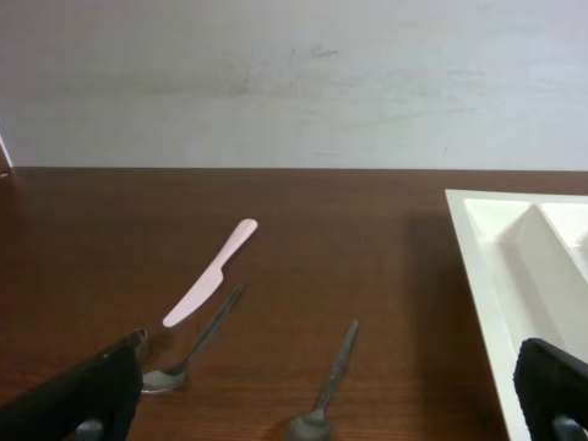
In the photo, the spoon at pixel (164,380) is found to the left of the gripper.
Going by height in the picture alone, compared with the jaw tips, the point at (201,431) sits lower.
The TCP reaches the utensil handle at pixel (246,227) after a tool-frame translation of 0.097 m left, 0.135 m down and 0.337 m forward.
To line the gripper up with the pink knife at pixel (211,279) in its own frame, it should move 0.115 m left and 0.145 m down.
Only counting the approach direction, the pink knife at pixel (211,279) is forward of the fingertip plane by 0.246 m.
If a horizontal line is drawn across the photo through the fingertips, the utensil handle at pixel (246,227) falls above it.
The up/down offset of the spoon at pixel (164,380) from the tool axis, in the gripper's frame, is 0.152 m down.
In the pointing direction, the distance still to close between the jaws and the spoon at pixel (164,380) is 0.130 m.
